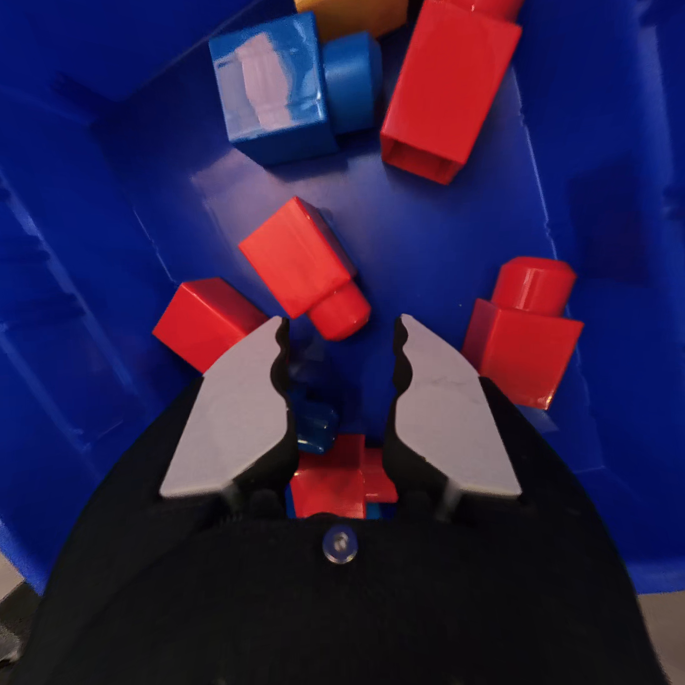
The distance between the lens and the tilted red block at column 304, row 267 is 4.5 inches.
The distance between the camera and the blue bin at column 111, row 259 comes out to 5.2 inches.
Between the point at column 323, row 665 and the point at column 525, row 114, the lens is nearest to the point at column 323, row 665.
